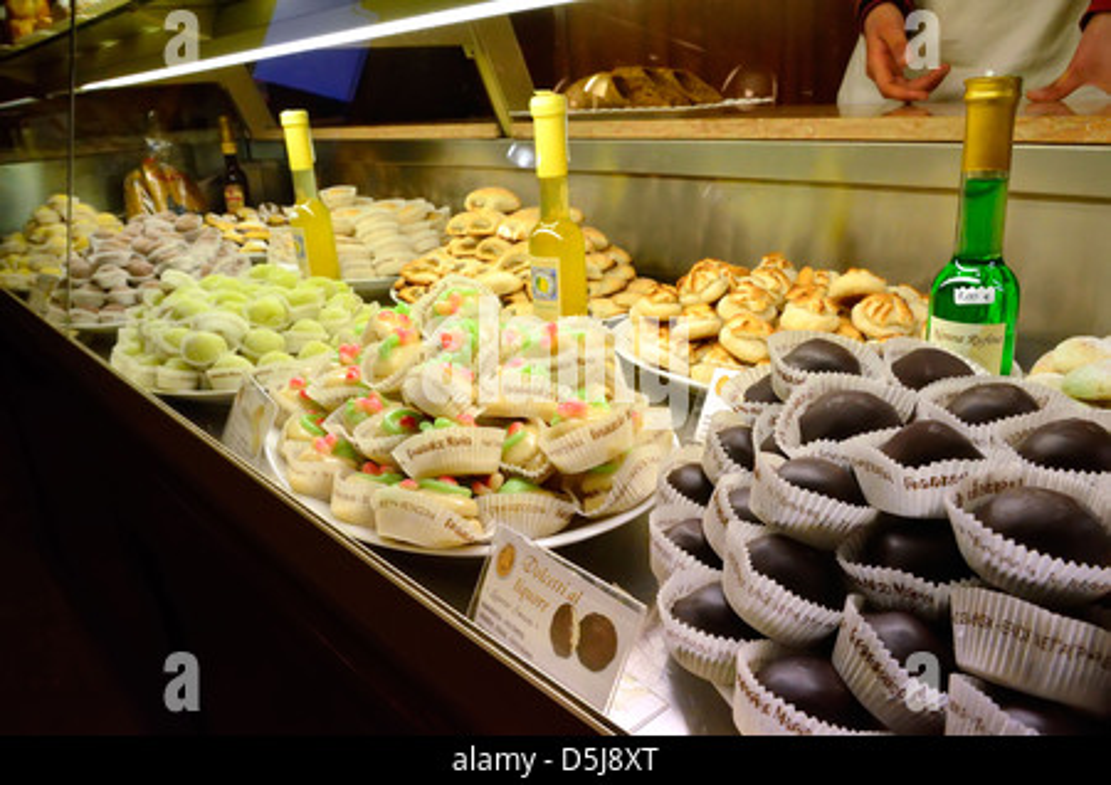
> Need to know how long the white ceramic plate at (374,539) is before moving on.
28.2 centimeters
> Whats the length of the printed price card at (556,615)
11.6 centimeters
